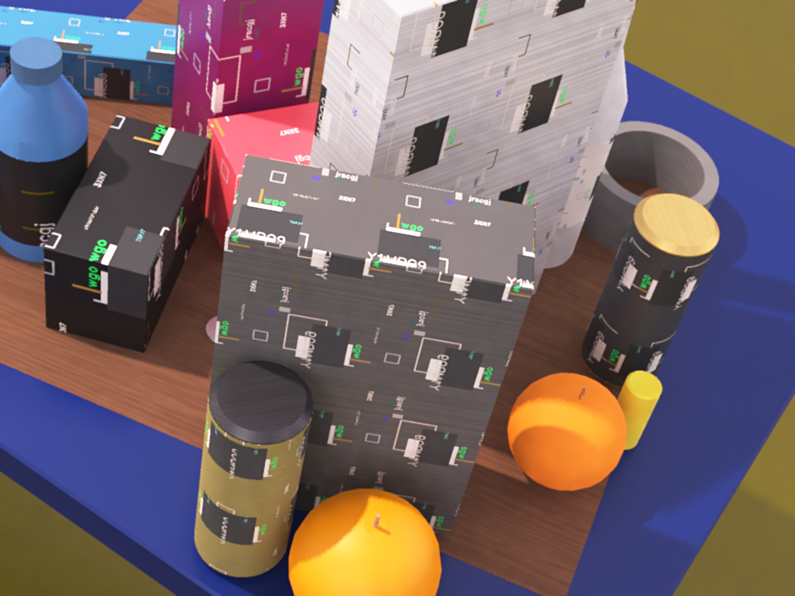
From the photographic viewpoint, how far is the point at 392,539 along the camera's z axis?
0.734 meters

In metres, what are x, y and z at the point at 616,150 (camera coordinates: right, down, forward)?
(0.163, -0.110, 1.049)

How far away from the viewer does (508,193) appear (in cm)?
85.9

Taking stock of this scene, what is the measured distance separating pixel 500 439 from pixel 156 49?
389 millimetres

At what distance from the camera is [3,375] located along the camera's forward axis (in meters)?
0.858

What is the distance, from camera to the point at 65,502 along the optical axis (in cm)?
81.9

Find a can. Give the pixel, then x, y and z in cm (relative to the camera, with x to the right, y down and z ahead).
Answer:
[649, 286], at (15.4, -0.7, 85.8)

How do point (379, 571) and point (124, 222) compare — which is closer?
point (379, 571)

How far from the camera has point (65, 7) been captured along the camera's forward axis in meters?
1.106

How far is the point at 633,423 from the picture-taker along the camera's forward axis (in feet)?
2.870

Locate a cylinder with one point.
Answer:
(638, 403)

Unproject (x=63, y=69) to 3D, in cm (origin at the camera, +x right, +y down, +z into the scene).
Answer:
(-24.2, -16.6, 102.1)

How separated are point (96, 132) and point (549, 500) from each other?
42.3cm

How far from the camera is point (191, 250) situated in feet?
3.126

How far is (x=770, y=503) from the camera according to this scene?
1837 millimetres

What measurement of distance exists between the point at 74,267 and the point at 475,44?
28.2 centimetres

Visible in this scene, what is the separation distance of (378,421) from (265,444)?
84mm

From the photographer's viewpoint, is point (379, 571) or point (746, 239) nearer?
point (379, 571)

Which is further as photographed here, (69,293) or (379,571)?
(69,293)
